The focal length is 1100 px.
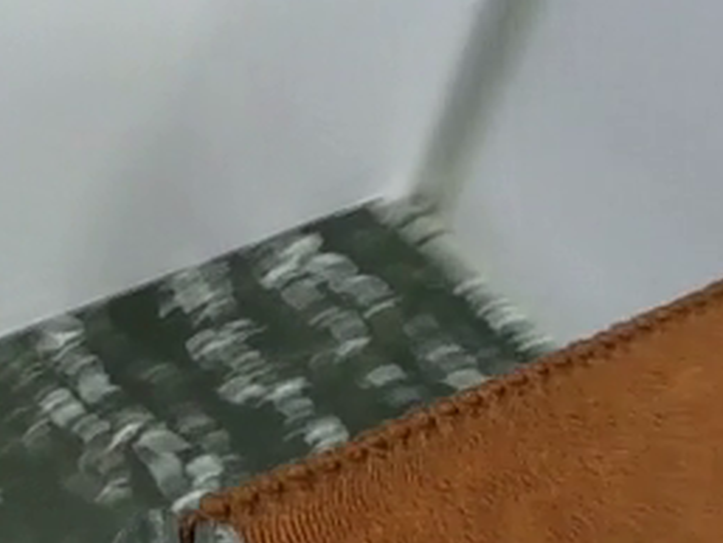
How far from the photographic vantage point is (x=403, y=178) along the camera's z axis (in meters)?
1.122

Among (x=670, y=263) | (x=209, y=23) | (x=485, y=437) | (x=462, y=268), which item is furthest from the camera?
(x=462, y=268)

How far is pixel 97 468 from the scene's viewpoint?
30.09 inches

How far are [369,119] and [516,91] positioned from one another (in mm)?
136

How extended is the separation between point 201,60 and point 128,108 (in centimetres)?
6.6

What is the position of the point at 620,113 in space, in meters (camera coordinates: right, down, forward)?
(0.211, -0.128, 0.973)

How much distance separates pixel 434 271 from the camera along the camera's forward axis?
1.036m

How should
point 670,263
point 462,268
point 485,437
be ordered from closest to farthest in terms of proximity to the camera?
point 485,437, point 670,263, point 462,268

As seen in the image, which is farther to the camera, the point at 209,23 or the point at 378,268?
the point at 378,268

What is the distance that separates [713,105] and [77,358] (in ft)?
1.743

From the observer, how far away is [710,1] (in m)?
0.894

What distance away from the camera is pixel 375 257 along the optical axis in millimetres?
1028

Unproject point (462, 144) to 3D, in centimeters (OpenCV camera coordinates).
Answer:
(9.3, -11.9, 110.2)

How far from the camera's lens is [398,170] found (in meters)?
1.109

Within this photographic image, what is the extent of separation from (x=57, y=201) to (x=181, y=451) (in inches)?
8.07

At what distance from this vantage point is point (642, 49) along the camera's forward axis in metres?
0.943

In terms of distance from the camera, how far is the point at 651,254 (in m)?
0.990

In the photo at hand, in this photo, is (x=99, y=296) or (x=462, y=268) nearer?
(x=99, y=296)

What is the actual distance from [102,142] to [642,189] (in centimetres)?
46.1

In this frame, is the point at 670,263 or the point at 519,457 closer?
the point at 519,457

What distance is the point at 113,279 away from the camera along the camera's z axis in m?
0.897

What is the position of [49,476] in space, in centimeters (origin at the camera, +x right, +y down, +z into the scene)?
(-22.0, 14.4, 74.6)
